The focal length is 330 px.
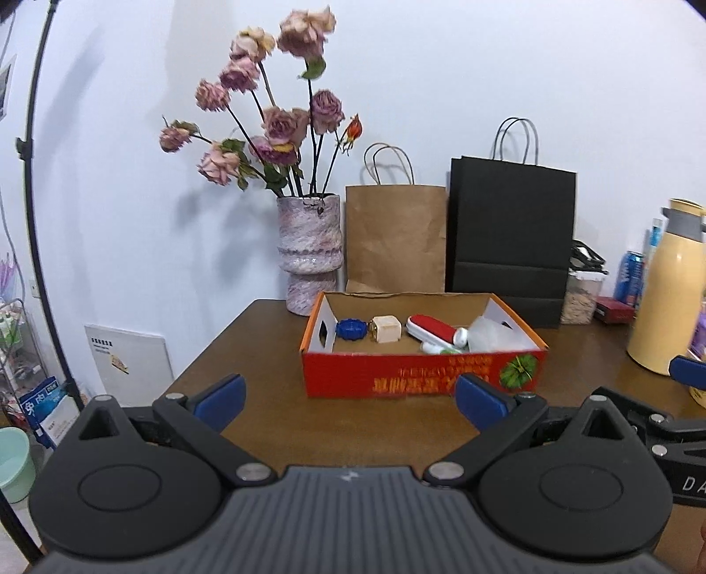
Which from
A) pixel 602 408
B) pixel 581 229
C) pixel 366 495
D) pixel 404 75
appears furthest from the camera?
pixel 581 229

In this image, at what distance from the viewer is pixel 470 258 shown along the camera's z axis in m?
0.588

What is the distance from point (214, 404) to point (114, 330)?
1.089 m

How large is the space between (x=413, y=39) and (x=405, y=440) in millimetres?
750

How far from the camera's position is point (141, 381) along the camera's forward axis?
94.1cm

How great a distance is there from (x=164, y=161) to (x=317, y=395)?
2.332ft

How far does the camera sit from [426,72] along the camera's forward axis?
0.573m

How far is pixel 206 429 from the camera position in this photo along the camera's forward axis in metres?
0.074

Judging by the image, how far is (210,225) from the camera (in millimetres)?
748

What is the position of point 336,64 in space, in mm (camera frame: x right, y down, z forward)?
(-32, -501, 589)

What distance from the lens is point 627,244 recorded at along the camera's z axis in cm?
62.7

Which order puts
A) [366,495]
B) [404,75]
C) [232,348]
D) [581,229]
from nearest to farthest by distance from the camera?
[366,495] < [232,348] < [404,75] < [581,229]

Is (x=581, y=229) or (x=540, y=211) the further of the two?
(x=581, y=229)

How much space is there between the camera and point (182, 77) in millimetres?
621

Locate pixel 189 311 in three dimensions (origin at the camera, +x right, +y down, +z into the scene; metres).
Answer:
(-0.451, 0.048, 0.836)

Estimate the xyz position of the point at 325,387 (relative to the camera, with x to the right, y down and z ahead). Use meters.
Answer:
(-0.032, 0.118, 0.406)

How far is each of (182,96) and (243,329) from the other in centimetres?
60.8

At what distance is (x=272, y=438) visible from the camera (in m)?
0.340

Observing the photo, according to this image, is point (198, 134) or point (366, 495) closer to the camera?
point (366, 495)

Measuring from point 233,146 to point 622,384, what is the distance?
805 mm

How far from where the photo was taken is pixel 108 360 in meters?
0.943

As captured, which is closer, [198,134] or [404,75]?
[404,75]

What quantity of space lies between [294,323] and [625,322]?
0.772 meters
